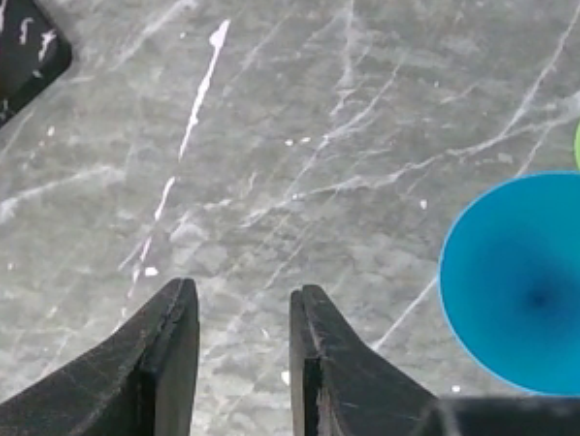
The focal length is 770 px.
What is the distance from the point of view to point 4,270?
1.703 ft

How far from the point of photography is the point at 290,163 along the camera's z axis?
0.482 m

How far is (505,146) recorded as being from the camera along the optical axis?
0.452 meters

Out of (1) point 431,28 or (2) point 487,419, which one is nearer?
(2) point 487,419

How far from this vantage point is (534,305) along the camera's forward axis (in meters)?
0.382

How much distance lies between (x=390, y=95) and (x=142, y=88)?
6.68 inches

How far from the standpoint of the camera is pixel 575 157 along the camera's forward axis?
17.32 inches

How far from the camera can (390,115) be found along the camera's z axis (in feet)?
1.549

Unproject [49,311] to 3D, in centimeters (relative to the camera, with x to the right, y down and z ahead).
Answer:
(-16.0, 6.2, 50.6)

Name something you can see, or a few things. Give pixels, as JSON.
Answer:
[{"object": "blue glass", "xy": [563, 281]}]

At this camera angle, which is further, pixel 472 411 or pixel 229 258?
pixel 229 258

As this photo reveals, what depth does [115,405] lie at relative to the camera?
8.7 centimetres

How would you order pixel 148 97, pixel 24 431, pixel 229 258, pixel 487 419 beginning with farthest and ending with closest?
pixel 148 97
pixel 229 258
pixel 24 431
pixel 487 419

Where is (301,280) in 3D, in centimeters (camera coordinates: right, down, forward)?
(0.7, 3.8, 46.7)

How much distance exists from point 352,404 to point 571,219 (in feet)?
0.842

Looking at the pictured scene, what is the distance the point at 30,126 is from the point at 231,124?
0.151m

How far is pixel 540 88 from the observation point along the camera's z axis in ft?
1.486

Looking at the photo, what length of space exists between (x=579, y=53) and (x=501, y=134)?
0.216 feet
